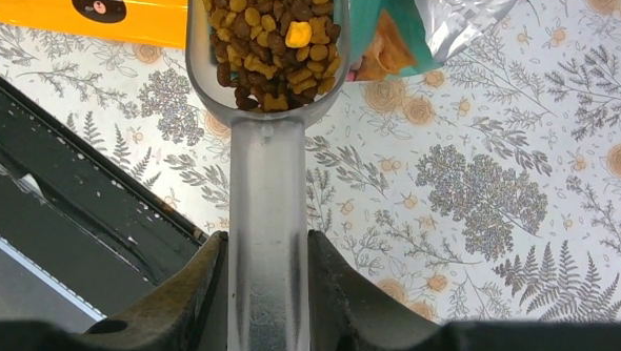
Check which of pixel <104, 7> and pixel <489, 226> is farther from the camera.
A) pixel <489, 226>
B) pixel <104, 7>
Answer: A
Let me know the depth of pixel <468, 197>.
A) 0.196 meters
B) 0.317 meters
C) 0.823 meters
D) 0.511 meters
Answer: D
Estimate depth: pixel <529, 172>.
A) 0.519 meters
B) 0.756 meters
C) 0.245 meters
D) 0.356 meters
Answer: A
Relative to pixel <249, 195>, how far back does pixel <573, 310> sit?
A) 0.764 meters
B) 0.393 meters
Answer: B
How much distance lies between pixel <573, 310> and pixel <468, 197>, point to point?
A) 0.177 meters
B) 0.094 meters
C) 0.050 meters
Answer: A
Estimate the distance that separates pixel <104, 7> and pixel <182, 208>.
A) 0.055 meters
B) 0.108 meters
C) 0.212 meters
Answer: C
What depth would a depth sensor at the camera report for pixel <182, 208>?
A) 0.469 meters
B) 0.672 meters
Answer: A
